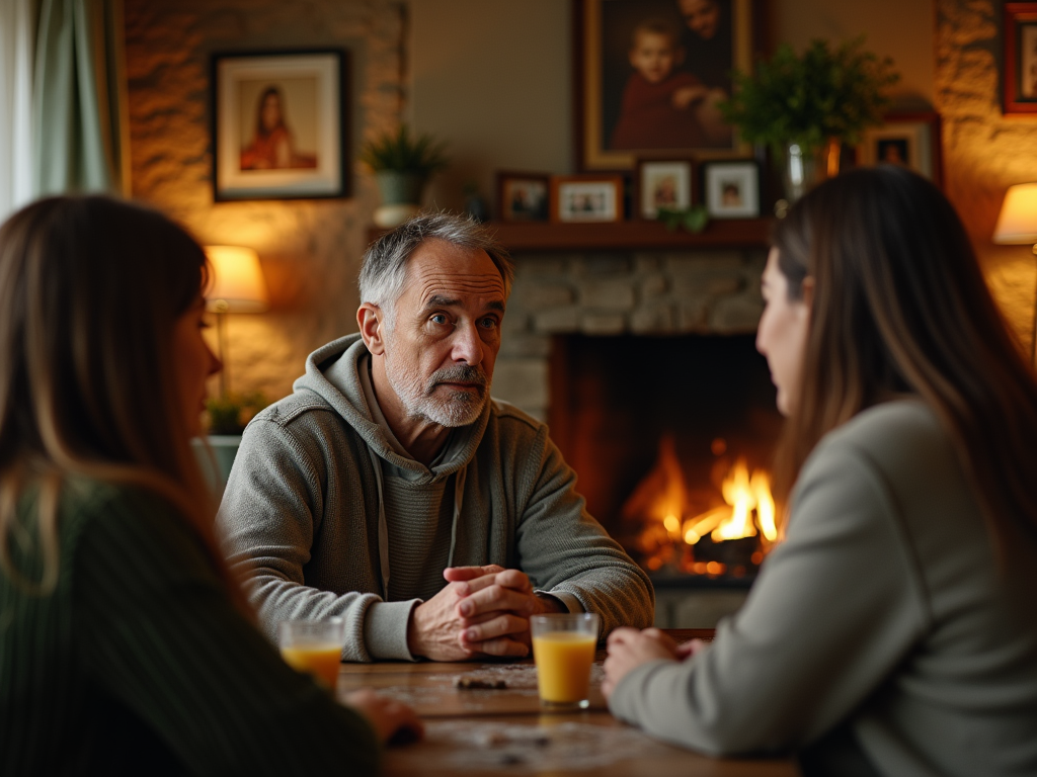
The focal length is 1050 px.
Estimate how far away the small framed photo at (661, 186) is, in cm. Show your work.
Edges: (654, 160), (654, 218)
True size ≈ 21.7 cm
Size in the image = 218 - 160 = 58 px
Depth = focal length * true size / size in the image = 1050 * 21.7 / 58 = 392.8 cm
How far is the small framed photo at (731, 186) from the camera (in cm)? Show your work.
Edges: (731, 161), (731, 218)
True size ≈ 21.0 cm
Size in the image = 218 - 161 = 57 px
Depth = focal length * true size / size in the image = 1050 * 21.0 / 57 = 386.8 cm
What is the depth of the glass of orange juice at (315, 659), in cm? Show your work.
Edges: (334, 616), (334, 692)
True size ≈ 8.6 cm
Size in the image = 692 - 616 = 76 px
Depth = focal length * true size / size in the image = 1050 * 8.6 / 76 = 118.8 cm
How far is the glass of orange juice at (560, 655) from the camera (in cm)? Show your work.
Edges: (563, 613), (563, 710)
True size ≈ 10.8 cm
Size in the image = 710 - 613 = 97 px
Depth = focal length * true size / size in the image = 1050 * 10.8 / 97 = 116.9 cm
